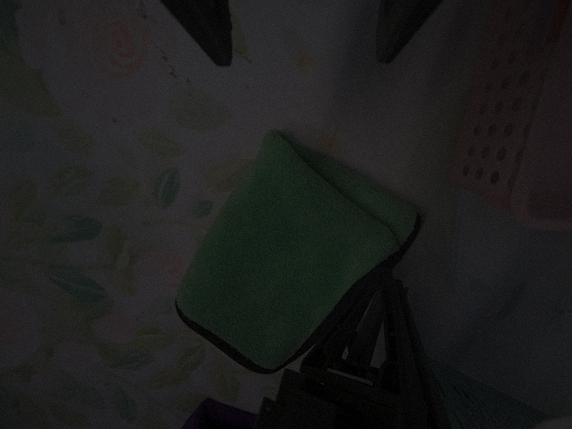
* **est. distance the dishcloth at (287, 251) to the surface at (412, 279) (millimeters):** 128
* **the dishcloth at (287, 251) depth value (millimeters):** 207
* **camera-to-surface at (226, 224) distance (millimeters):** 196
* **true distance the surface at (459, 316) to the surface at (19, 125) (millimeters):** 420
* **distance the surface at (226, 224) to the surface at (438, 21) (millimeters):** 219
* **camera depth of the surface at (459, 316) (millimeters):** 244
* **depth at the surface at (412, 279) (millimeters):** 232
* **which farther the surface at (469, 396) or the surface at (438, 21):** surface at (469, 396)
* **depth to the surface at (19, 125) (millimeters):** 198
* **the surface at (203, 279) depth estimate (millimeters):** 205
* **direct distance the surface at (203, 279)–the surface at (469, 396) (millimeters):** 278
